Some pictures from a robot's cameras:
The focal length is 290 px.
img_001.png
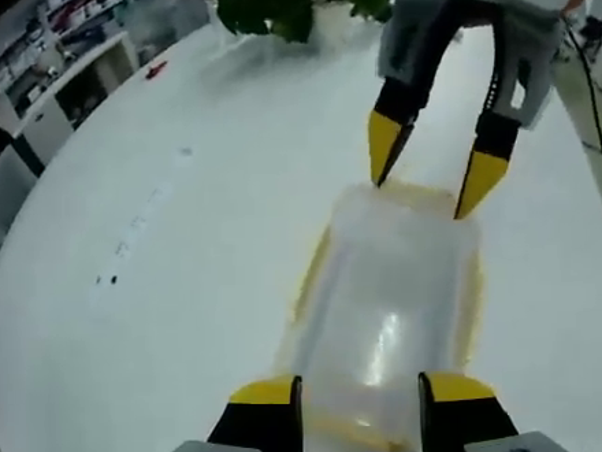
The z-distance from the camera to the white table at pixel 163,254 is 31 cm.
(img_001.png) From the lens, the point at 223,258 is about 29 cm away.
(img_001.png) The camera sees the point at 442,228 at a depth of 26 cm.
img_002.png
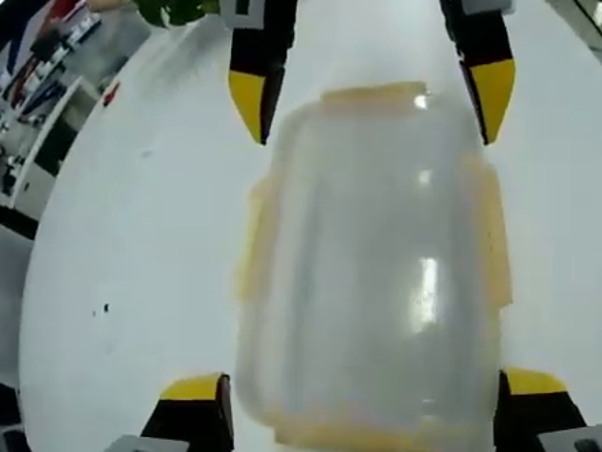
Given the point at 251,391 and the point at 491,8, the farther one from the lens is the point at 251,391.
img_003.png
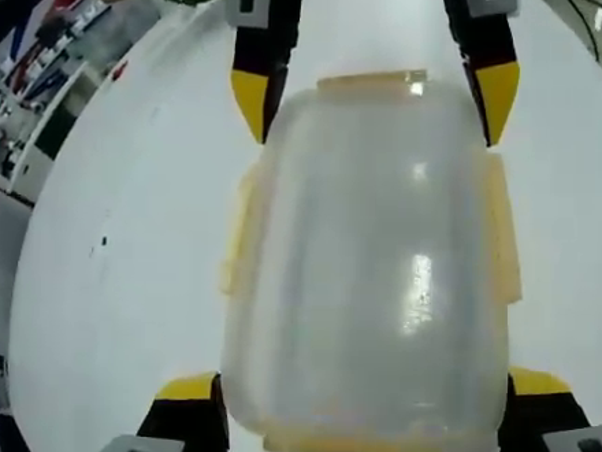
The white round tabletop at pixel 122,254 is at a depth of 27 cm.
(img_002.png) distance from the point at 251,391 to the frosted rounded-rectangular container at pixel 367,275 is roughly 12 cm
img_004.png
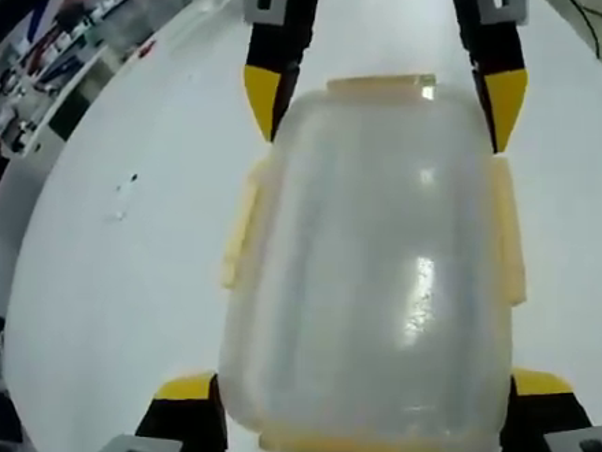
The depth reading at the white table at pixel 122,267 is 26 cm.
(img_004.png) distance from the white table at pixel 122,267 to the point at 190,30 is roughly 66 cm
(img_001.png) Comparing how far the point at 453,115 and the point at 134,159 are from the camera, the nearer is the point at 453,115.
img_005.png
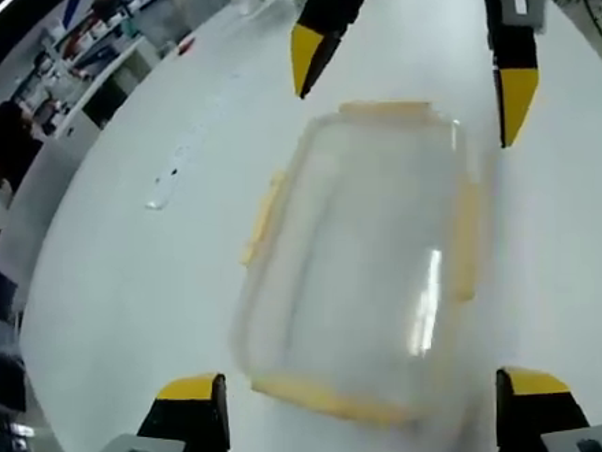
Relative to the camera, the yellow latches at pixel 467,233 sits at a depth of 18 cm.
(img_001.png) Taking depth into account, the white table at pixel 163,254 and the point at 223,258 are 8 cm apart.
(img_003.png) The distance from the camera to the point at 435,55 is 24 cm.
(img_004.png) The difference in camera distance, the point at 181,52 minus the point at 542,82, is 33 cm.
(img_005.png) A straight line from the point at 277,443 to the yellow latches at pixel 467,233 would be 21 cm long.
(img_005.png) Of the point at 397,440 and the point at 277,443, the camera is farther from the point at 277,443.
